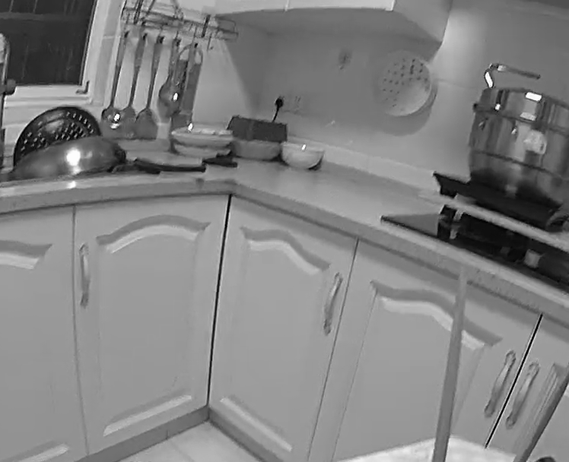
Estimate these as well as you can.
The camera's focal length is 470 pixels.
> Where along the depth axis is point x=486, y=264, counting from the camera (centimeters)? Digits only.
81.4
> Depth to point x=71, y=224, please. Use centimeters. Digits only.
91.4
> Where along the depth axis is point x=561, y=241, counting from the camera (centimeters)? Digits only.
79.8
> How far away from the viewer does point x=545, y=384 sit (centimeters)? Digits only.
70.4
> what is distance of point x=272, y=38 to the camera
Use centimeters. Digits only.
186.1
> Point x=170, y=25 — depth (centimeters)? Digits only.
152.2
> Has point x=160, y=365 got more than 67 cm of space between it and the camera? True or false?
true
